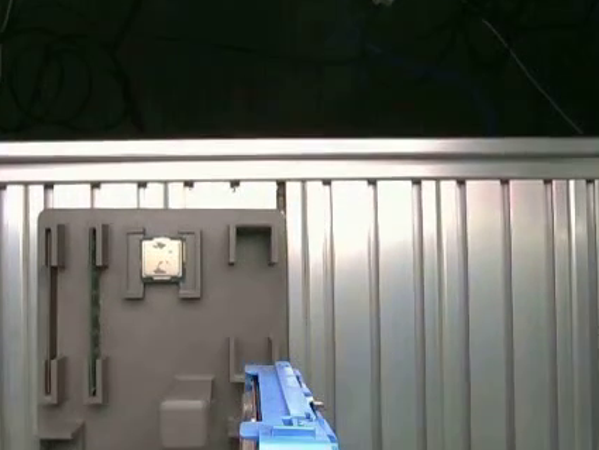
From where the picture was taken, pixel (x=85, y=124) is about one hundred thirty centimetres away.
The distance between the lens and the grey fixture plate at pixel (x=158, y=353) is forty-five centimetres.
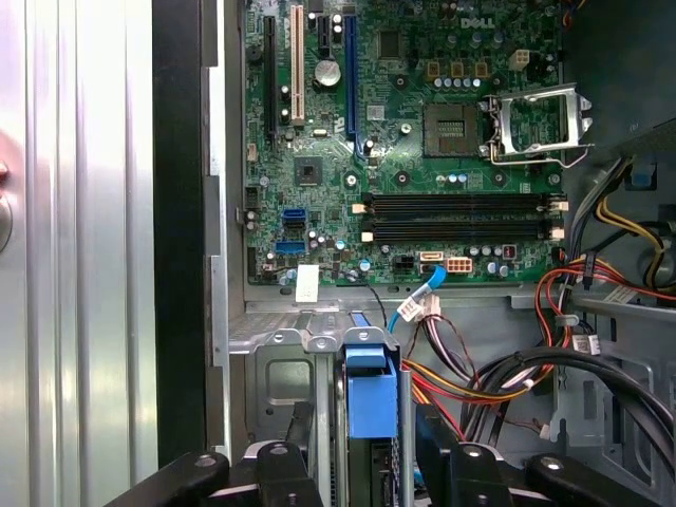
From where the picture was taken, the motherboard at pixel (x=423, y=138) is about thirty-two centimetres away.
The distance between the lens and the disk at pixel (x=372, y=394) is eighteen centimetres.
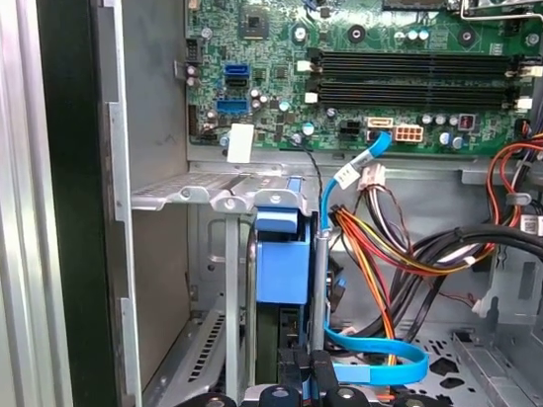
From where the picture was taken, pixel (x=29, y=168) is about thirty-three centimetres away.
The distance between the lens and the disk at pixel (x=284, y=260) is sixteen centimetres.
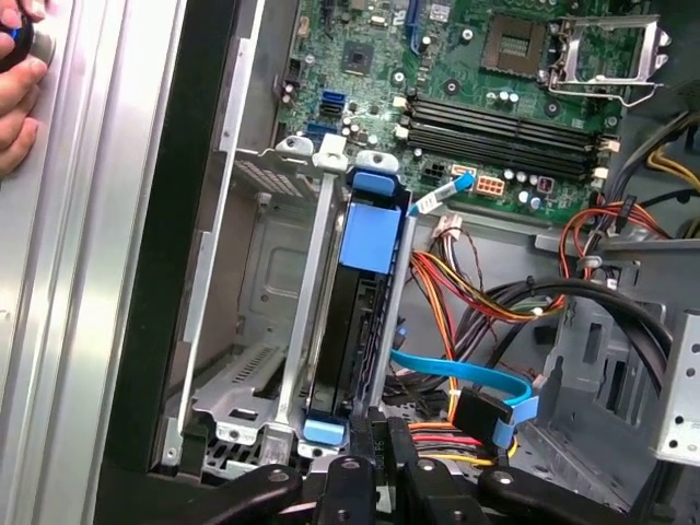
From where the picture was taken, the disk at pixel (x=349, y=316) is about eighteen centimetres away.
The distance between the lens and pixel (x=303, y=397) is nineteen centimetres.
